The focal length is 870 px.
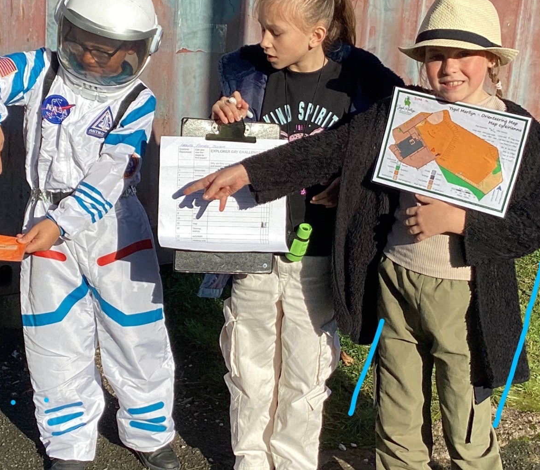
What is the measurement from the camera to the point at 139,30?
3.15m

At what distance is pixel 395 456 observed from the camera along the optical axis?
3.24 m

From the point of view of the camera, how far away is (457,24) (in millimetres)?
2809

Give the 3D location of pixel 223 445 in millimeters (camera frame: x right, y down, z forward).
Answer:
(-204, 935, 3862)

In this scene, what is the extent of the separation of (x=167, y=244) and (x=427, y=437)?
48.2 inches

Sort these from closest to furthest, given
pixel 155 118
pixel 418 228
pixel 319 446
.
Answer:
pixel 418 228, pixel 319 446, pixel 155 118

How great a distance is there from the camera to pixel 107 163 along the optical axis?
316cm

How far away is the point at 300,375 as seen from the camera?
3.26m

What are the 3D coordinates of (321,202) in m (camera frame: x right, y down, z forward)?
(0.19, -0.12, 3.19)

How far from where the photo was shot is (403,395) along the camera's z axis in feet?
10.4

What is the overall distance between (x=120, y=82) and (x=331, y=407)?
6.27ft

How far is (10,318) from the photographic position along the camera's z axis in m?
4.67

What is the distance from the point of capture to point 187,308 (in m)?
5.01

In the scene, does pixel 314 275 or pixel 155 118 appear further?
pixel 155 118

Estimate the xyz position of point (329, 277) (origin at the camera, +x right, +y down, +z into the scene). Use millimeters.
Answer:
(223, 159, 3245)

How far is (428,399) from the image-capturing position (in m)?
3.27

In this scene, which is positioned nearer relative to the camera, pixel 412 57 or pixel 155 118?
pixel 412 57

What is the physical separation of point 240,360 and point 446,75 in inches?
50.9

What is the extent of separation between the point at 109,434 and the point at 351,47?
2.01 metres

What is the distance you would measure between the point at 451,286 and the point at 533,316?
247cm

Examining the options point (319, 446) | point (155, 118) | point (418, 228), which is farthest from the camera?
point (155, 118)

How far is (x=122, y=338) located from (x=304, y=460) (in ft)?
2.80
